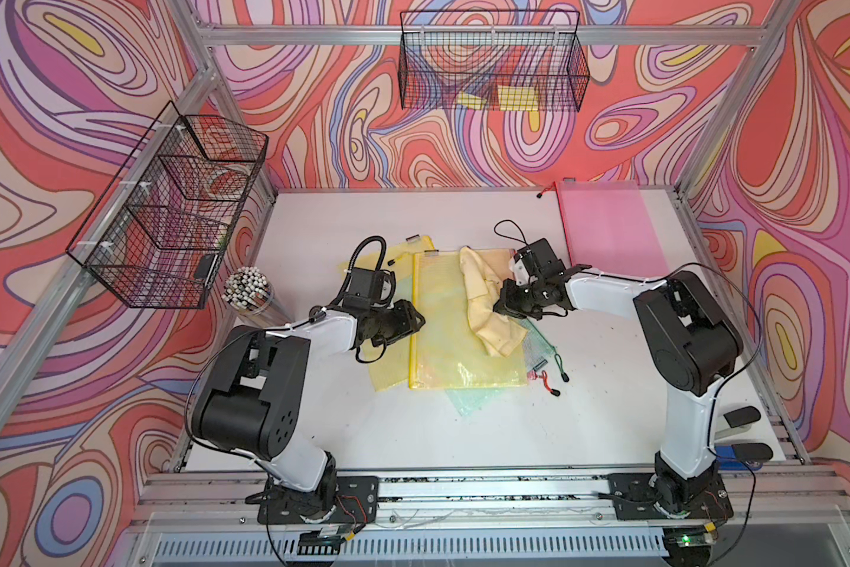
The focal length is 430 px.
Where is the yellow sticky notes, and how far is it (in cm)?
(525, 100), 84.6 cm
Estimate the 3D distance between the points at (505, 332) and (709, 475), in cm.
41.7
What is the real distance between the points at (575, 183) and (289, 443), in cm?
100.3
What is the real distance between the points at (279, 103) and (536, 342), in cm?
82.9
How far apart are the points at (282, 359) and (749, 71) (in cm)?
109.3
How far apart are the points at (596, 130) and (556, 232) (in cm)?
28.7
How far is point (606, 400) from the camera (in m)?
0.868
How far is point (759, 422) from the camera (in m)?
0.793
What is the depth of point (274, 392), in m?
0.465
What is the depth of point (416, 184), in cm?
126.0
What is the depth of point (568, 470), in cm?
79.6
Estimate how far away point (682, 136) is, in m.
1.141
